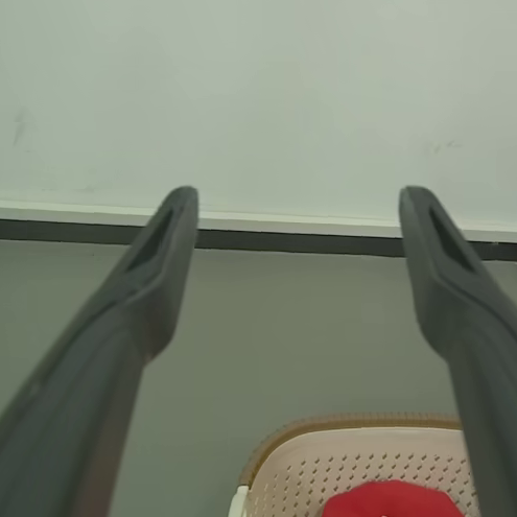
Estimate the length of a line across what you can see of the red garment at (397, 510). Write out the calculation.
Real size ~ 12.9 cm
Opposite edges: (323, 510), (459, 510)
Size in the image = 459 - 323 = 136 px
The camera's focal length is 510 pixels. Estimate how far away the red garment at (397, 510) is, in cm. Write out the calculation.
Depth = focal length * real size / size in the image = 510 * 12.9 / 136 = 48.4 cm
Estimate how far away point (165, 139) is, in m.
0.674
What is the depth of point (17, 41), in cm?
58.5
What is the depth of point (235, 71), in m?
0.629
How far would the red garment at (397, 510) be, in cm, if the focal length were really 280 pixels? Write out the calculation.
Depth = focal length * real size / size in the image = 280 * 12.9 / 136 = 26.6 cm
